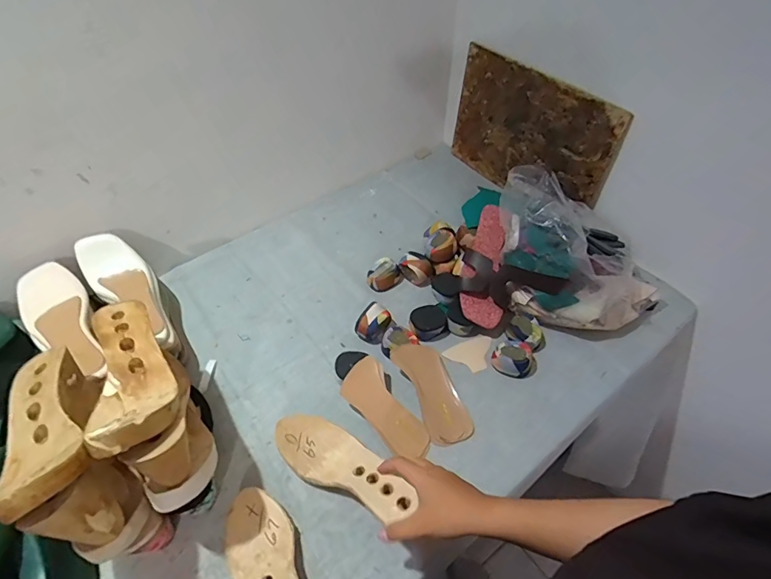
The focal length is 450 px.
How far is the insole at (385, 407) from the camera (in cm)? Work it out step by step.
Opposite edges: (349, 369), (426, 455)
Physical span ≈ 17.3 cm
Span in the image = sqrt((426 - 349)^2 + (455 - 369)^2) = 115 px
Distance from the camera = focal length * physical span / span in the image = 450 * 17.3 / 115 = 67.7 cm
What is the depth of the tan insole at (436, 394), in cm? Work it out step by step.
Opposite edges: (408, 343), (458, 442)
Physical span ≈ 17.0 cm
Span in the image = sqrt((458 - 408)^2 + (442 - 343)^2) = 111 px
Distance from the camera = focal length * physical span / span in the image = 450 * 17.0 / 111 = 68.9 cm
